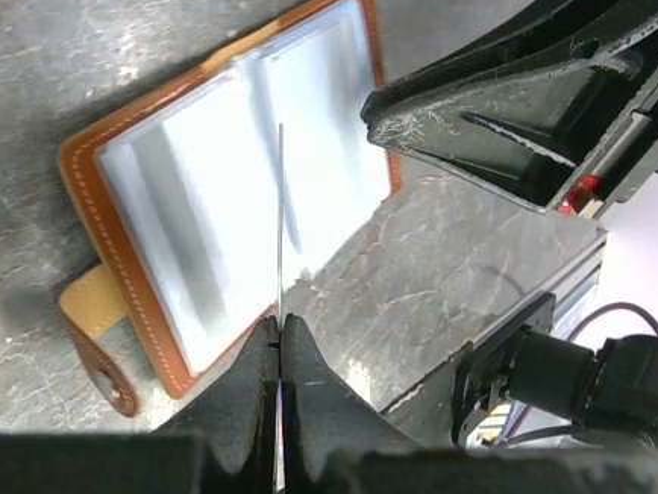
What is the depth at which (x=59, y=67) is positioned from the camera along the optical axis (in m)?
0.158

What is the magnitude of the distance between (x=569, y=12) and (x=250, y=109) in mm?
127

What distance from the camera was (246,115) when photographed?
0.205 m

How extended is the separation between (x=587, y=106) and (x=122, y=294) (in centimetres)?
18.4

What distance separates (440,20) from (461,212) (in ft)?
0.421

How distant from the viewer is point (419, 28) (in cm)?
30.0

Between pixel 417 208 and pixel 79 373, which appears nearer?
pixel 79 373

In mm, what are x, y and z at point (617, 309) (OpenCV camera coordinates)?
(363, 80, 769)

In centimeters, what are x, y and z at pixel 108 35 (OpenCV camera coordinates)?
(-6.4, -6.1, 16.7)

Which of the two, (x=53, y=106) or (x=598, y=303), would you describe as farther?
(x=598, y=303)

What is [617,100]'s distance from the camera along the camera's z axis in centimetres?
22.3

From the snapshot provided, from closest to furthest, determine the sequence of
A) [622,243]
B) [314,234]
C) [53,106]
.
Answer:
[53,106] < [314,234] < [622,243]

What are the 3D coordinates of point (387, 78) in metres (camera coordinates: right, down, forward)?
(0.027, -0.081, 0.288)

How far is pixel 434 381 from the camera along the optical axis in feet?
1.392

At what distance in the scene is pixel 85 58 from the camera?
163 millimetres

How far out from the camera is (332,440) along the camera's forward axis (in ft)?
0.246

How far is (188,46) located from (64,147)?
59mm

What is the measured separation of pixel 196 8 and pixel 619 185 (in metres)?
0.170

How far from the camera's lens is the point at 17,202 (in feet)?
0.515

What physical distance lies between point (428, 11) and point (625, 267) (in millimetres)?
576

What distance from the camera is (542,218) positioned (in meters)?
0.534

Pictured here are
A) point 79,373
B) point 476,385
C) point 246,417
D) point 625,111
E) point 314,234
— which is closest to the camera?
point 246,417

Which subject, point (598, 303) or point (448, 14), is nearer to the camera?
point (448, 14)
